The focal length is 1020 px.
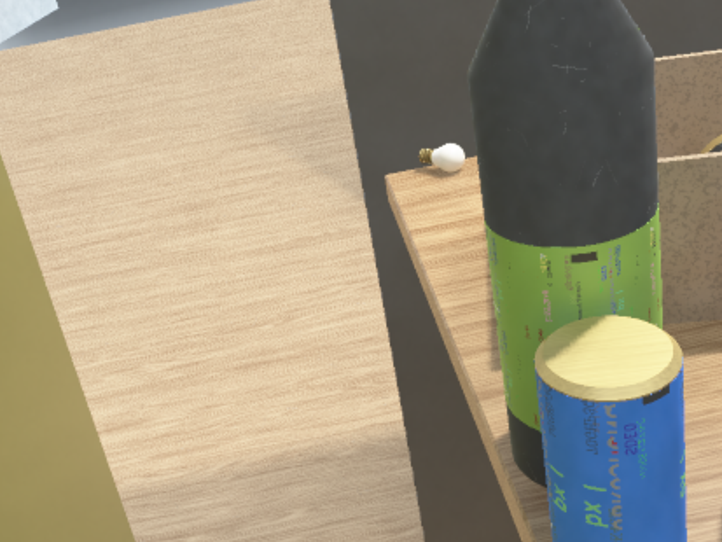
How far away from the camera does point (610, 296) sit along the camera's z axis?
50.1cm

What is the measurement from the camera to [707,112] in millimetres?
817

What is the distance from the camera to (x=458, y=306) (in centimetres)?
75.5

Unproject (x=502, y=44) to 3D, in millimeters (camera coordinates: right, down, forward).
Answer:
(65, -104, 464)

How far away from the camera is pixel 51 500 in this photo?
2.922ft

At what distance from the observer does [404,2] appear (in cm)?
111.8

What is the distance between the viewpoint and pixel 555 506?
49.7 cm

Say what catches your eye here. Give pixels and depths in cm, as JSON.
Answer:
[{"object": "bottle", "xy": [562, 152], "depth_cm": 46.4}, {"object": "can", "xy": [614, 451], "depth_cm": 45.3}]

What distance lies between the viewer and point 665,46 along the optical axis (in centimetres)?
118.1

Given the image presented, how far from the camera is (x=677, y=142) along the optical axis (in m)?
0.832
